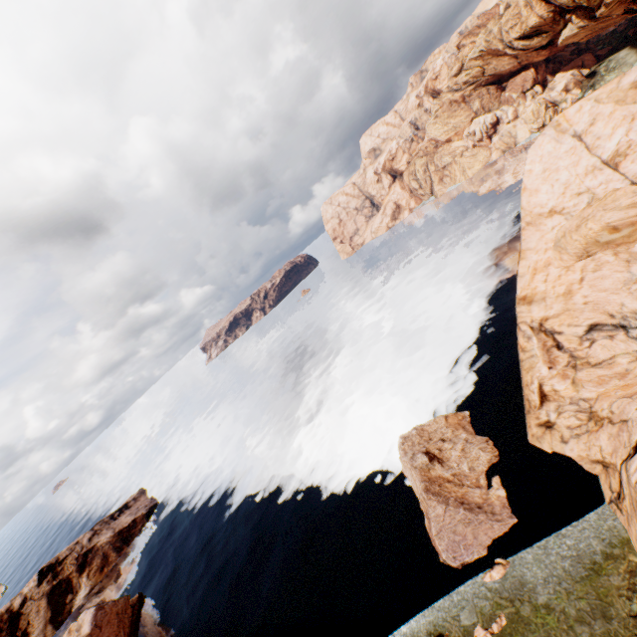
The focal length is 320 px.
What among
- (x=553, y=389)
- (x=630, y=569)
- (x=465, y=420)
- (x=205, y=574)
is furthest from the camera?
(x=205, y=574)

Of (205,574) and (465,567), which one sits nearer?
(465,567)

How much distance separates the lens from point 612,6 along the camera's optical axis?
66.9m

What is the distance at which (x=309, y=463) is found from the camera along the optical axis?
46250 millimetres

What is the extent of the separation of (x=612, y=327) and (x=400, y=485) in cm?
2296

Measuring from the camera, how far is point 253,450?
2453 inches

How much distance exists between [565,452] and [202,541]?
167 feet

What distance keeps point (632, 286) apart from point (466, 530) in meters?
21.2

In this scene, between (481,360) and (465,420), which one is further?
(481,360)

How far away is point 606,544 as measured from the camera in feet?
60.6

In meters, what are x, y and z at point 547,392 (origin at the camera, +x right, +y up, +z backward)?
(18.54, -5.99, -25.73)

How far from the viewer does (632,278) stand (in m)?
21.6

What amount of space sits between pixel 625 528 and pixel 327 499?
89.7 feet

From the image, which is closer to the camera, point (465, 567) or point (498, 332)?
point (465, 567)

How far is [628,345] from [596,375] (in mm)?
2951

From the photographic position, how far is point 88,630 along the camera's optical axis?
37812 millimetres

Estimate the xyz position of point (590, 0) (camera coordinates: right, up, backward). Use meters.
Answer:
(56.25, 65.71, -65.81)

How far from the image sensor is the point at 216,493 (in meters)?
58.9

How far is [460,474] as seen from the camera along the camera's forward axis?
1118 inches

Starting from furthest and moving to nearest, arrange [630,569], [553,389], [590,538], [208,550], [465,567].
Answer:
[208,550]
[553,389]
[465,567]
[590,538]
[630,569]

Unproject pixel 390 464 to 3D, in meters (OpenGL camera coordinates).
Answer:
(8.05, -16.27, -35.53)

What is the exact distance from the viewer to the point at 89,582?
63.5 metres

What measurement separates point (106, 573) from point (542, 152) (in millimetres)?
96730
